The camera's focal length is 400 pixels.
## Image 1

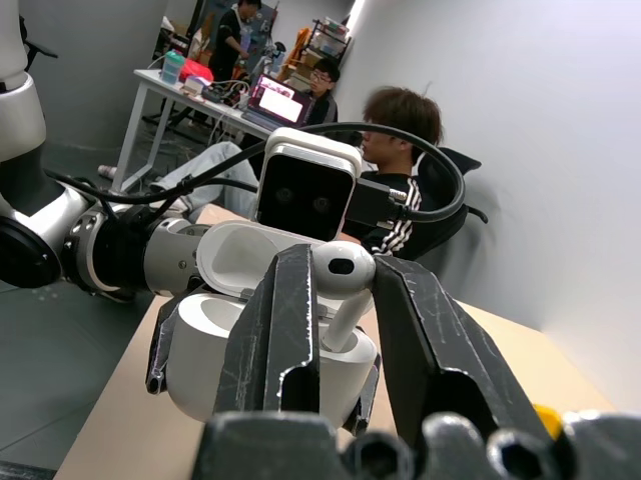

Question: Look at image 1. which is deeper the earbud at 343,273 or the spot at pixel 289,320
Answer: the earbud at 343,273

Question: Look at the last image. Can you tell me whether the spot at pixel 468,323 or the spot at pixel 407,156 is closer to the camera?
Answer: the spot at pixel 468,323

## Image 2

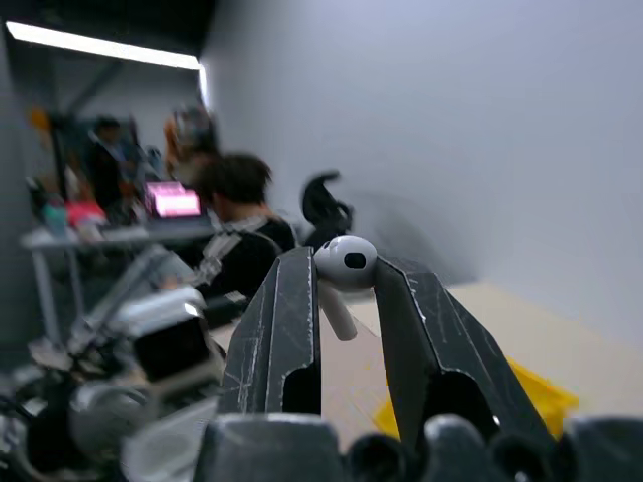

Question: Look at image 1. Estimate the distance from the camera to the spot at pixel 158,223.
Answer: 28.4 cm

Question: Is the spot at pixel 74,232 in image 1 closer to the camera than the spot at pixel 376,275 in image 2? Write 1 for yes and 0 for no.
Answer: 0

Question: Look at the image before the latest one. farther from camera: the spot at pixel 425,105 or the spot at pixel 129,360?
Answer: the spot at pixel 425,105

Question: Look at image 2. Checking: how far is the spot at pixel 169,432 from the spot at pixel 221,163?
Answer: 83.5 cm

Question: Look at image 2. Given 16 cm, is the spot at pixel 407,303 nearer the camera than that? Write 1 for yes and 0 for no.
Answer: 1

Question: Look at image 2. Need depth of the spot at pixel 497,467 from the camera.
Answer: 4.8 cm

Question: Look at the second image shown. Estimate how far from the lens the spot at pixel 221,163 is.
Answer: 98.5 cm

